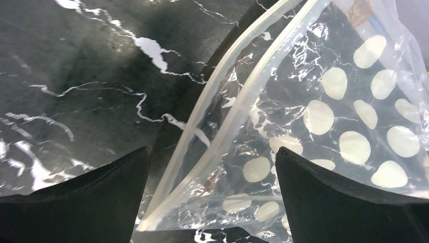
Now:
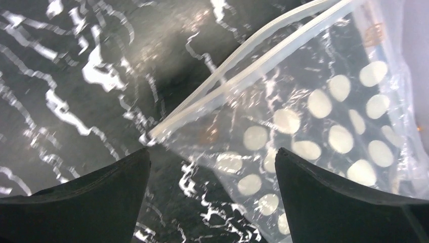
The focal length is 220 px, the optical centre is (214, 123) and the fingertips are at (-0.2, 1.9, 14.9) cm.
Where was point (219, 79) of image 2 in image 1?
[194, 134]
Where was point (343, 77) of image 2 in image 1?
[336, 69]
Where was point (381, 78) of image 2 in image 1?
[381, 52]
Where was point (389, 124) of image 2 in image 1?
[403, 96]
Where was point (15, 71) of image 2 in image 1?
out of view
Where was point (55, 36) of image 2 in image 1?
out of view
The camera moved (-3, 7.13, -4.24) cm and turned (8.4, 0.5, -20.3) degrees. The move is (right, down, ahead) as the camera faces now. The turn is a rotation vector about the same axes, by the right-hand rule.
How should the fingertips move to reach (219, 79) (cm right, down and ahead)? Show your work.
Same point in image 1: (194, 134)
Lens distortion: small
Corrected for the turn = (194, 134) rotated by (-8.4, -0.5, 20.3) degrees = (183, 158)
Shift in y = 158 − 79 = 79 px
Pixels from centre = 158 − 123 = 35 px
Depth = (focal length × move down − pixels from centre × move ahead) ÷ shift = (220 × 7.13 − 35 × (-4.24)) ÷ 79 = (1568.6 − (-148.4)) ÷ 79 = 1717 ÷ 79 = 21.7 cm
Right of the camera = (x − centre x) × depth ÷ focal length = (219 − 214) × 21.7 ÷ 220 = 0.5 cm
Down from the camera = (y − centre y) × depth ÷ focal length = (79 − 123) × 21.7 ÷ 220 = -4.3 cm
Offset = (right, down, depth) − fingertips = (0.5, -4.3, 21.7) − (-0.2, 1.9, 14.9) = (0.7, -6.2, 6.8) cm
If I closed now, would that point be between the fingertips? no
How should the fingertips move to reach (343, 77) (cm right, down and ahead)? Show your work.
Same point in image 1: (336, 69)
Lens distortion: small
Corrected for the turn = (336, 69) rotated by (-8.4, -0.5, 20.3) degrees = (338, 146)
Shift in y = 146 − 77 = 69 px
Pixels from centre = 146 − 123 = 23 px
Depth = (focal length × move down − pixels from centre × move ahead) ÷ shift = (220 × 7.13 − 23 × (-4.24)) ÷ 69 = (1568.6 − (-97.52)) ÷ 69 = 1666.12 ÷ 69 = 24.1 cm
Right of the camera = (x − centre x) × depth ÷ focal length = (343 − 214) × 24.1 ÷ 220 = 14.1 cm
Down from the camera = (y − centre y) × depth ÷ focal length = (77 − 123) × 24.1 ÷ 220 = -5.0 cm
Offset = (right, down, depth) − fingertips = (14.1, -5.0, 24.1) − (-0.2, 1.9, 14.9) = (14.3, -6.9, 9.2) cm
If I closed now, would that point be between the fingertips? no
